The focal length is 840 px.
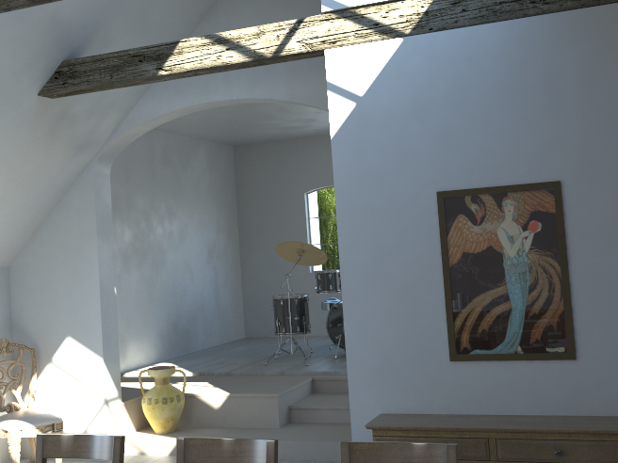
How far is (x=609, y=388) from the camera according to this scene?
4878mm

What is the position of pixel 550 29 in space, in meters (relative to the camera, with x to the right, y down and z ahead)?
(1.44, -1.21, 4.97)

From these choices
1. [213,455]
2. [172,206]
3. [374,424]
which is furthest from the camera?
[172,206]

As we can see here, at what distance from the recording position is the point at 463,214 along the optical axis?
516 centimetres

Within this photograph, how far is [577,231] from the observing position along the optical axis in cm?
493

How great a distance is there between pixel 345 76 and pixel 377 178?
704mm

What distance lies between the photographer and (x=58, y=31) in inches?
234

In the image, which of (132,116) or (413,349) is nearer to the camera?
(413,349)

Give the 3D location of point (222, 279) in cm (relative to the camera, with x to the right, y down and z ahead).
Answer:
(-126, 69, 1219)

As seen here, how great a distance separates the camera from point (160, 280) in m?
10.6

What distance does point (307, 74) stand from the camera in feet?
22.6

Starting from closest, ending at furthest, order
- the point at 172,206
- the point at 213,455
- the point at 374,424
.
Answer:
1. the point at 213,455
2. the point at 374,424
3. the point at 172,206

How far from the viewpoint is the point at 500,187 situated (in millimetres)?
5074

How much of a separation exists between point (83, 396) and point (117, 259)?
92.4 inches

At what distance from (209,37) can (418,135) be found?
1.67 m

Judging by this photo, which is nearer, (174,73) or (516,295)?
(516,295)

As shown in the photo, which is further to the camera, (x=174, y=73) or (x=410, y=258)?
(x=174, y=73)

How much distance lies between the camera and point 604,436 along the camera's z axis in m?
4.58

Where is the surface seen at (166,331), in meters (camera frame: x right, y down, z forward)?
(-1.81, 1.27, 10.61)

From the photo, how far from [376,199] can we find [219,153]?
728cm

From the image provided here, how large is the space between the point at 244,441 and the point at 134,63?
11.1 feet

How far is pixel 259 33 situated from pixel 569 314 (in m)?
2.71

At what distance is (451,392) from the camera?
5.19m
